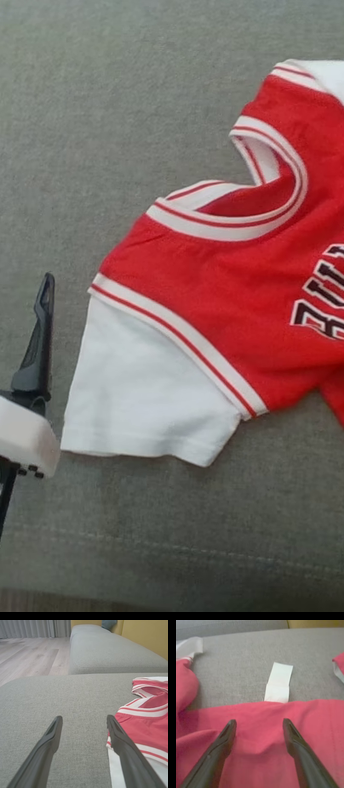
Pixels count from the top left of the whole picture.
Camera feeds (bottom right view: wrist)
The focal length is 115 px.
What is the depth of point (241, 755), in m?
0.096
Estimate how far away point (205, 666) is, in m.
0.172
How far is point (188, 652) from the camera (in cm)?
17.0
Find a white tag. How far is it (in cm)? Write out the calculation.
Pixel: (278, 683)
Opposite edges: (268, 681), (288, 684)
Span in the image = √((288 − 268)² + (684 − 681)²) = 20 px
Actual span ≈ 2.6 cm
Distance = focal length × actual span ÷ span in the image = 115 × 2.6 ÷ 20 = 14.9 cm
